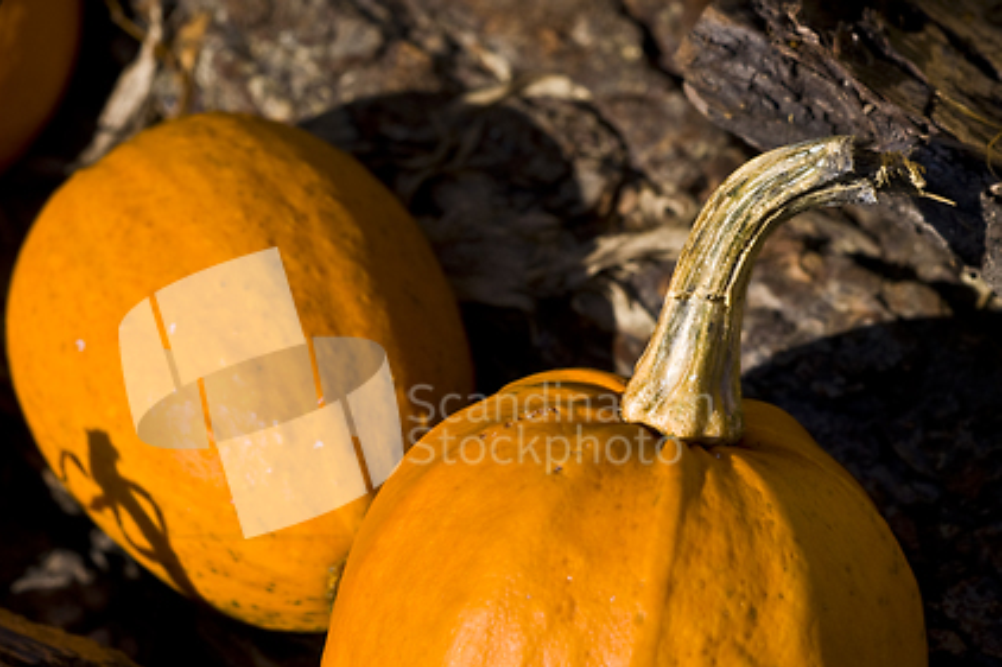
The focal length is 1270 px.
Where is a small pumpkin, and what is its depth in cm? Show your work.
Pixel: (169, 243)
Opposite edges: (184, 589), (245, 119)
Apparent span = √((245 − 184)² + (589 − 119)²) = 474 px
Real span ≈ 13.7 cm
Depth = focal length × real span / apparent span = 1270 × 13.7 / 474 = 36.7 cm
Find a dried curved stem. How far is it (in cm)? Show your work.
Pixel: (723, 278)
Opposite edges: (644, 423), (836, 138)
Apparent span = √((836 − 644)² + (423 − 138)²) = 344 px
Real span ≈ 8.7 cm
Depth = focal length × real span / apparent span = 1270 × 8.7 / 344 = 32.1 cm
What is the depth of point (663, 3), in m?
0.448
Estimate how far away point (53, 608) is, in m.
0.433
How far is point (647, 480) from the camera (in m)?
0.307
